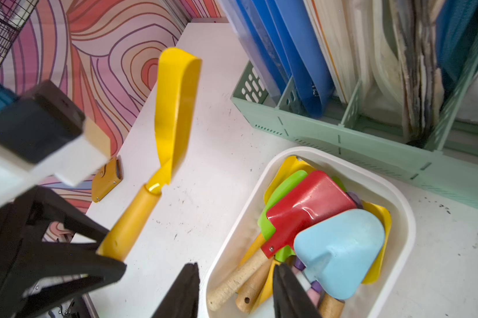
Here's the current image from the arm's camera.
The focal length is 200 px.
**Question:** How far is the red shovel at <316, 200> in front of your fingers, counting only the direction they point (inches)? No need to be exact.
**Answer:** 5 in

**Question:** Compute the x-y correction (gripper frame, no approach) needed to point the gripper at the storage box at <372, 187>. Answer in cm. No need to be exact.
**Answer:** right by 15 cm, down by 3 cm

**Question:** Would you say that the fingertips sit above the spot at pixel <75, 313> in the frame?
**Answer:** yes

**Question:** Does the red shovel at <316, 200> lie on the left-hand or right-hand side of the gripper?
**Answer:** right

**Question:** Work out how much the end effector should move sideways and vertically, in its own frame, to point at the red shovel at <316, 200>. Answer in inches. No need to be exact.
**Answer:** right by 4 in, down by 2 in

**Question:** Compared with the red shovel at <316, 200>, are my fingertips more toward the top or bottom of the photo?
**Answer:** bottom

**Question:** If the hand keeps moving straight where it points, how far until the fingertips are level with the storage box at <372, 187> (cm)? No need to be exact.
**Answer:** 12 cm

